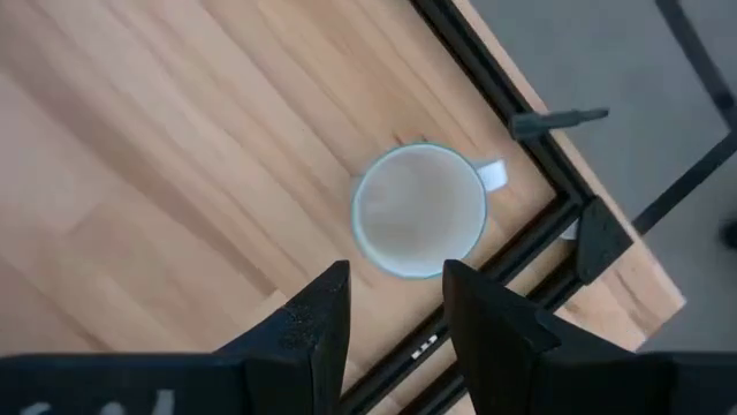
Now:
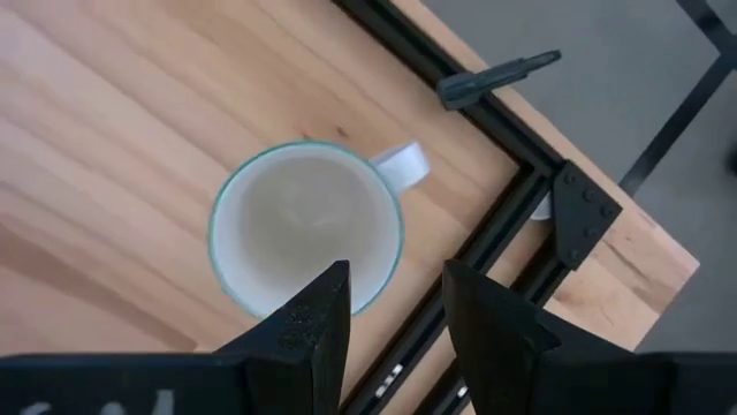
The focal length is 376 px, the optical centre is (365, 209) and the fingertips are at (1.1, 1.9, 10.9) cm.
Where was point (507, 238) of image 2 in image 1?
[537, 250]
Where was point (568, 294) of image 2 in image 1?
[576, 306]
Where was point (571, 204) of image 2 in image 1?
[594, 231]
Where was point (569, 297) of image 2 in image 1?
[576, 309]
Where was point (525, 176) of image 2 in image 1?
[561, 203]
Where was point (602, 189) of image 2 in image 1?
[620, 224]
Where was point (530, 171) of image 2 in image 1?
[566, 199]
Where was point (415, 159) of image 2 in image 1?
[500, 172]
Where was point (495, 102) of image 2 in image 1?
[551, 140]
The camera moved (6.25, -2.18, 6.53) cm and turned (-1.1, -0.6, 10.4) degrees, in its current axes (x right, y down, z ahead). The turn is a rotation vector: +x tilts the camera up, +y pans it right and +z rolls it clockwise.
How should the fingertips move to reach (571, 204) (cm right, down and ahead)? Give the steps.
Same point in image 1: (594, 231)
Lens distortion: small
Without the rotation = (594, 231) rotated by (1.1, 0.6, -10.4) degrees = (599, 182)
Parallax in x = 599 − 571 = 28 px
Pixels from centre = 599 − 365 = 234 px
Depth = (focal length × move right − pixels from centre × move ahead) ÷ parallax = (376 × 6.25 − 234 × 6.53) ÷ 28 = (2350 − 1528.02) ÷ 28 = 821.98 ÷ 28 = 29.4 cm
Right of the camera = (x − centre x) × depth ÷ focal length = (571 − 365) × 29.4 ÷ 376 = 16.1 cm
Down from the camera = (y − centre y) × depth ÷ focal length = (204 − 209) × 29.4 ÷ 376 = -0.4 cm
From the fingertips = (right, down, depth) − fingertips = (16.1, -0.4, 29.4) − (1.1, 1.9, 10.9) = (15.0, -2.3, 18.5) cm
Is that point where the fingertips would close? no
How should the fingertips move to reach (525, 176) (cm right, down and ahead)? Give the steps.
Same point in image 1: (561, 203)
Lens distortion: small
Without the rotation = (561, 203) rotated by (1.1, 0.6, -10.4) degrees = (561, 160)
Parallax in x = 561 − 525 = 36 px
Pixels from centre = 561 − 365 = 196 px
Depth = (focal length × move right − pixels from centre × move ahead) ÷ parallax = (376 × 6.25 − 196 × 6.53) ÷ 36 = (2350 − 1279.88) ÷ 36 = 1070.12 ÷ 36 = 29.7 cm
Right of the camera = (x − centre x) × depth ÷ focal length = (525 − 365) × 29.7 ÷ 376 = 12.6 cm
Down from the camera = (y − centre y) × depth ÷ focal length = (176 − 209) × 29.7 ÷ 376 = -2.6 cm
From the fingertips = (right, down, depth) − fingertips = (12.6, -2.6, 29.7) − (1.1, 1.9, 10.9) = (11.5, -4.5, 18.8) cm
Is that point where the fingertips would close? no
